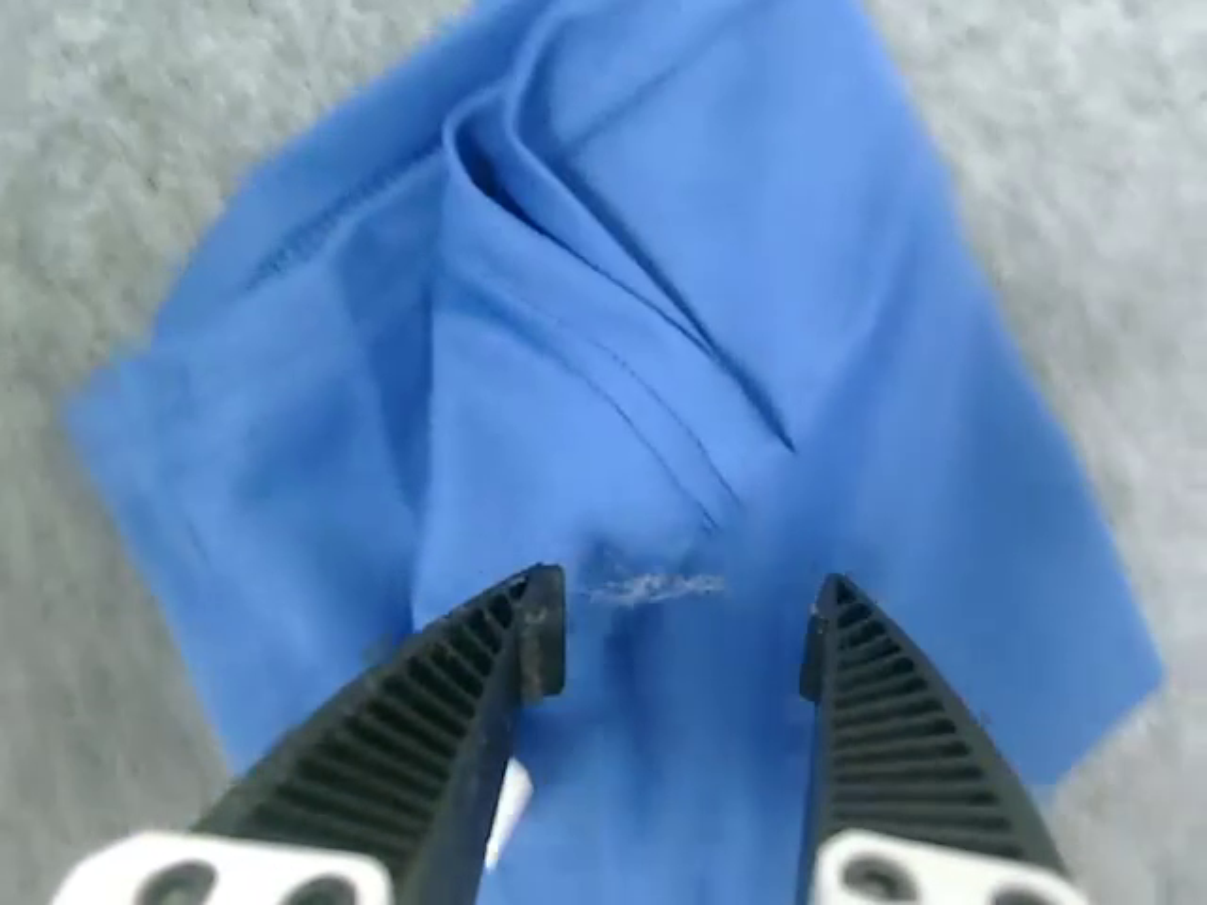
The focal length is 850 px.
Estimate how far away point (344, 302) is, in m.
0.148
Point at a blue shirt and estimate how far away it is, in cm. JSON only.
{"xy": [640, 359], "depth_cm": 15.3}
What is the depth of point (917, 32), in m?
0.167
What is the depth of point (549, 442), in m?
0.151
